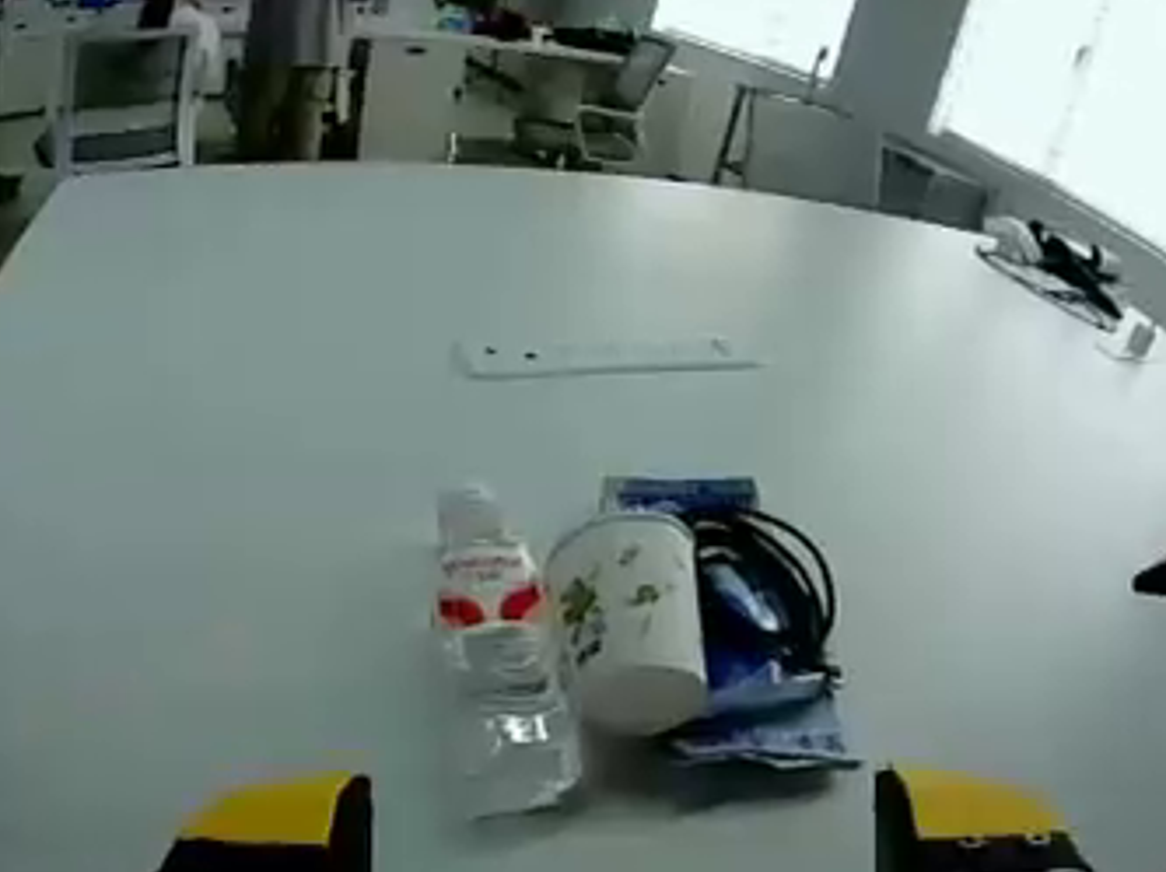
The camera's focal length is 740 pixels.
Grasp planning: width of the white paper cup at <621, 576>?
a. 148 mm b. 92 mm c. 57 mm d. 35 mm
c. 57 mm
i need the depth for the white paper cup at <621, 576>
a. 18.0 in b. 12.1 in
b. 12.1 in
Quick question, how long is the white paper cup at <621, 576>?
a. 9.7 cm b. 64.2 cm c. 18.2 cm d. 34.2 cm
a. 9.7 cm
